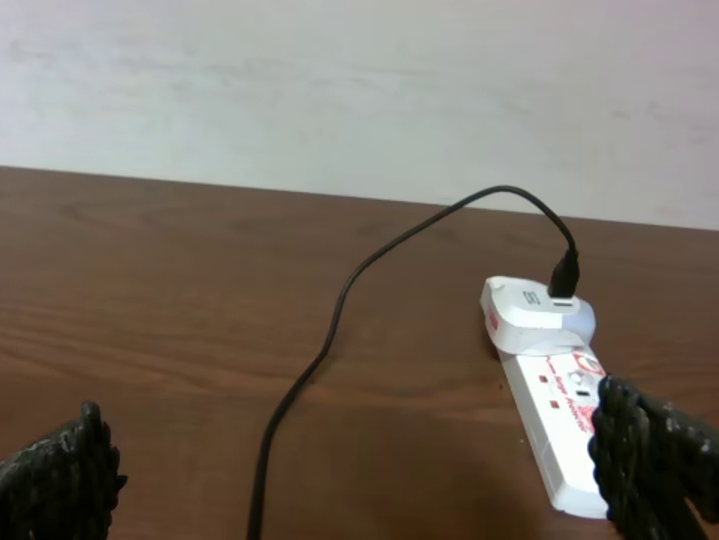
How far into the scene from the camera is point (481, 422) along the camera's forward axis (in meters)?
0.320

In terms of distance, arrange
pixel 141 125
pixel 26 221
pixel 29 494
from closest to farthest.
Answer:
pixel 29 494 → pixel 26 221 → pixel 141 125

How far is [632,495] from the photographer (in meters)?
0.085

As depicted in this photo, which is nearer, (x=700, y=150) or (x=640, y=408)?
(x=640, y=408)

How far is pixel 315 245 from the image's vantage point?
19.81 inches

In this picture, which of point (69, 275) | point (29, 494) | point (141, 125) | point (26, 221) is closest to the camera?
point (29, 494)

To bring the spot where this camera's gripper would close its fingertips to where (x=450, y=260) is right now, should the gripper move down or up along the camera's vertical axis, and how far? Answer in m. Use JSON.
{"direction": "up", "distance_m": 0.044}

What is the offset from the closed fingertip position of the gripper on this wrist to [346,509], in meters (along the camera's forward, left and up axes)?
(0.162, 0.003, -0.092)

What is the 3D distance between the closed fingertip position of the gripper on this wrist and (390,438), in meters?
0.218

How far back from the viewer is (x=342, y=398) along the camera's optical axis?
32.6 centimetres

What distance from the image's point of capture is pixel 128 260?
0.447m

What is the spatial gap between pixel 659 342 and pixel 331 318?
27.5 centimetres

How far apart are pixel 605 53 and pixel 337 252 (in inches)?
14.34

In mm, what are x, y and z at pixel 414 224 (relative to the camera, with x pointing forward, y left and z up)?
(568, -63, 53)

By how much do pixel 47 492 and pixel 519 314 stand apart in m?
0.307

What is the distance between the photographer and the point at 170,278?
427mm

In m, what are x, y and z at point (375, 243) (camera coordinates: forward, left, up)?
(0.519, -0.016, 0.028)

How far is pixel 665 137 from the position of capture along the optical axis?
57.8 centimetres

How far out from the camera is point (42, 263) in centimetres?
42.9

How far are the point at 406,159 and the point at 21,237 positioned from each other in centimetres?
42.6

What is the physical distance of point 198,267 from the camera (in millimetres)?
446

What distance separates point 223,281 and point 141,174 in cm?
27.4

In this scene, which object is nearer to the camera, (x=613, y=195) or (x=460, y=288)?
(x=460, y=288)

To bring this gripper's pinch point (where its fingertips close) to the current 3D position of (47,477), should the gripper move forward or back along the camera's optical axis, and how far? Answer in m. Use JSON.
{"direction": "back", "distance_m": 0.024}

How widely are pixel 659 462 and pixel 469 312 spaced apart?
0.354 m

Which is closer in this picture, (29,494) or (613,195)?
(29,494)

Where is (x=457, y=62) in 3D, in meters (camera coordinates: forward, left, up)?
(0.541, -0.108, 0.230)
